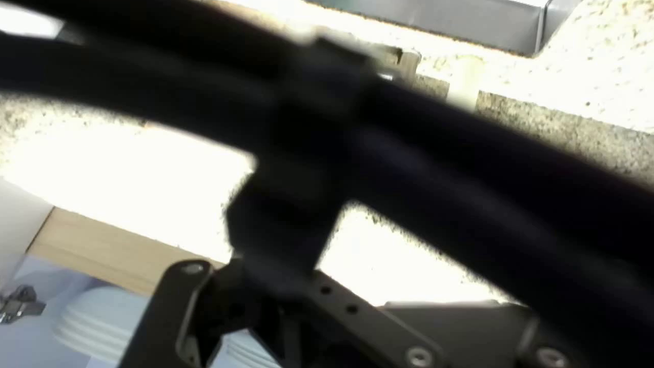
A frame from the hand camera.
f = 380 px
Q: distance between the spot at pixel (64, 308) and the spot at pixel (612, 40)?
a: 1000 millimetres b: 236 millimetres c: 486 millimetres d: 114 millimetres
a

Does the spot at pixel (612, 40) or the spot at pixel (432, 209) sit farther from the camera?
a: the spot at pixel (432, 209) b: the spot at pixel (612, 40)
b

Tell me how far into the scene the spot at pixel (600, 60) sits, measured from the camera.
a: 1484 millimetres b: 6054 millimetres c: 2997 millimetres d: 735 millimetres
d

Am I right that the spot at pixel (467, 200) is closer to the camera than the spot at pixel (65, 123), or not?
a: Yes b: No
a

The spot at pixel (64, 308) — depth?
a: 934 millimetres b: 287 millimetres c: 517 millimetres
c

